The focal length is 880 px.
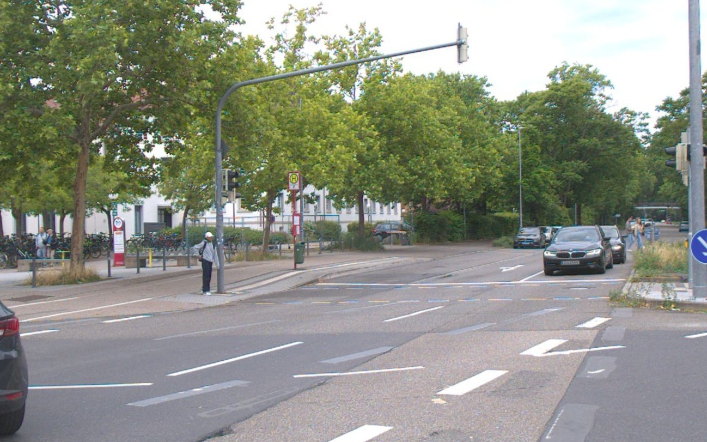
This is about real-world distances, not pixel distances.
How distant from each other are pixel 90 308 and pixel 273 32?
2134cm

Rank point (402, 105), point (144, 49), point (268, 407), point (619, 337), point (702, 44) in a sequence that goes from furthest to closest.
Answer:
point (402, 105)
point (144, 49)
point (702, 44)
point (619, 337)
point (268, 407)

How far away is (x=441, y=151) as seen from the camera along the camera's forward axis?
51.6m

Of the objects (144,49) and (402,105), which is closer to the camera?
(144,49)

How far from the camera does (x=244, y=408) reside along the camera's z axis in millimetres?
7917

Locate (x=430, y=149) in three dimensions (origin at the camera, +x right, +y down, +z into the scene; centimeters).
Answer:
(455, -404, 5194)

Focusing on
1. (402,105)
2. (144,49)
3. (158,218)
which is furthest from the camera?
(158,218)

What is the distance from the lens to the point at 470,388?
864cm

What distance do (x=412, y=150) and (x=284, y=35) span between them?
13503 mm

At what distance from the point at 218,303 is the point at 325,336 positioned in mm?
9527

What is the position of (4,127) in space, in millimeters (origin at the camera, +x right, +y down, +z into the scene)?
(-8863, -2245, 22171)

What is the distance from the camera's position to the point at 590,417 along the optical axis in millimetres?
7112

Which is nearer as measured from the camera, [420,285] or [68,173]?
[420,285]

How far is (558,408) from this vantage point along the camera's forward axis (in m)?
7.50

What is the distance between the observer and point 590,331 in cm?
1287

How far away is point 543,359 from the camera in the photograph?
1027 cm

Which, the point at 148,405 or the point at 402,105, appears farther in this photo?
the point at 402,105

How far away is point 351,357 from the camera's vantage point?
10.9m

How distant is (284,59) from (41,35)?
1300 centimetres

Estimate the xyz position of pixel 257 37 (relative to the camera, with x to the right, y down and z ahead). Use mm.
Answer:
(-4175, -7593, 38104)

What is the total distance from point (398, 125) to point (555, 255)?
20.9 m

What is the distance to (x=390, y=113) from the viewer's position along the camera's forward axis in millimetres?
48458

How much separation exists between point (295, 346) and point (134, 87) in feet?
64.8
